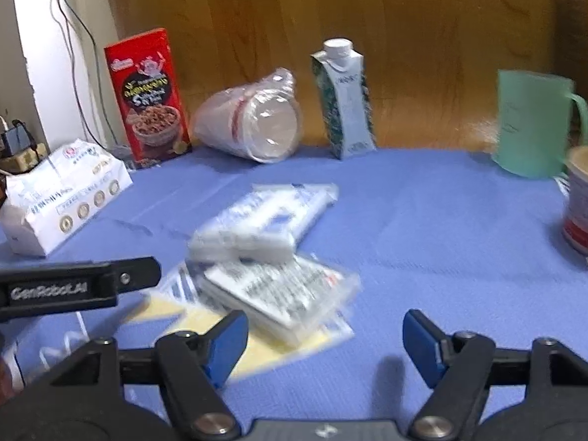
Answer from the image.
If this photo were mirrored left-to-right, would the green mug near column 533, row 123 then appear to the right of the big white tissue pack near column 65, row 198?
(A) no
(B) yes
(A) no

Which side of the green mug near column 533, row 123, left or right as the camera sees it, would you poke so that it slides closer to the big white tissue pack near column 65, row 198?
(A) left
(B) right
(B) right

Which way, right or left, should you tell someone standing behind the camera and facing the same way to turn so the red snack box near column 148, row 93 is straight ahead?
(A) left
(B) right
(A) left

